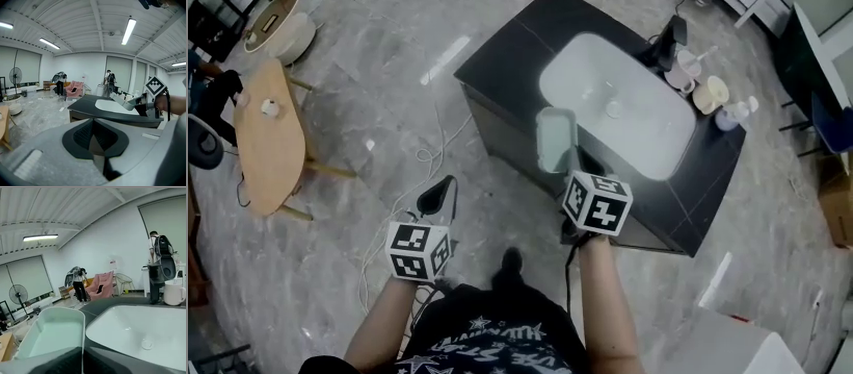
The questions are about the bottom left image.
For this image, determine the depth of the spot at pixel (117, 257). 3.02 m
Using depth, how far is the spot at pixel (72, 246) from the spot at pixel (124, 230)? 2.47 m
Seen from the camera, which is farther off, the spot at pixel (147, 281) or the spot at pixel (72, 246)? the spot at pixel (72, 246)
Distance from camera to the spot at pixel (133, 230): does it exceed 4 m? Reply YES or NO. NO
